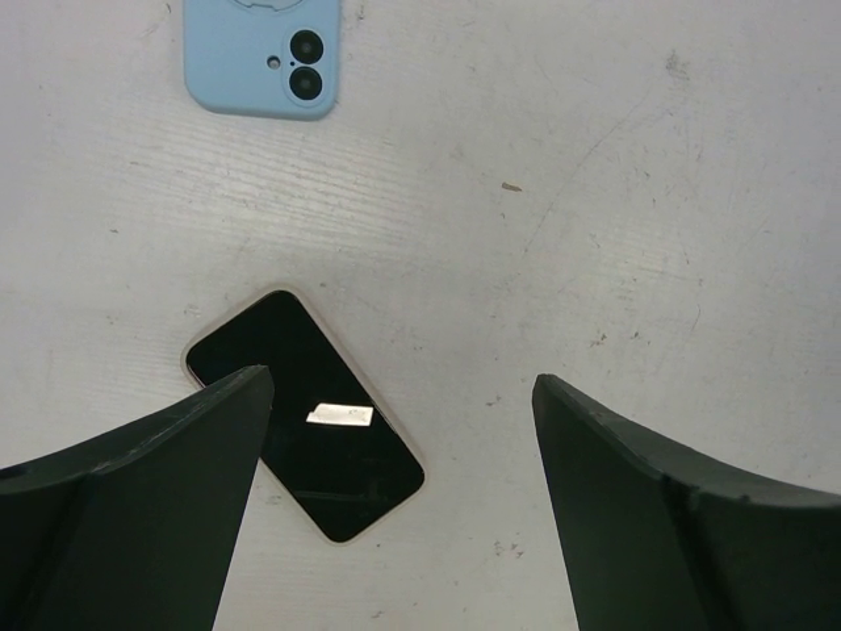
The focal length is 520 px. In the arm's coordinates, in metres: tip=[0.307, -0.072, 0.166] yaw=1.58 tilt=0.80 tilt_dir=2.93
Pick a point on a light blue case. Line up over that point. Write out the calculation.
Light blue case: at (231, 36)
Spot straight below the gripper: (354, 320)
Error right in the picture ≈ -0.062 m
Error up in the picture ≈ 0.147 m
Picture right, in the arm's axes = (cos(yaw), sin(yaw)) = (cos(1.58), sin(1.58)) = (-0.009, 1.000)
Picture up, in the arm's axes = (-sin(yaw), cos(yaw)) = (-1.000, -0.009)
Move = error right · picture right + error up · picture up = -0.062 · (-0.009, 1.000) + 0.147 · (-1.000, -0.009) = (-0.146, -0.063) m
Target = tip + move = (0.307, -0.072) + (-0.146, -0.063) = (0.161, -0.135) m
Distance to move = √((-0.146)² + (-0.063)²) = 0.159 m
Lined up already (within 0.02 m)? 0.159 ≥ 0.02, so no
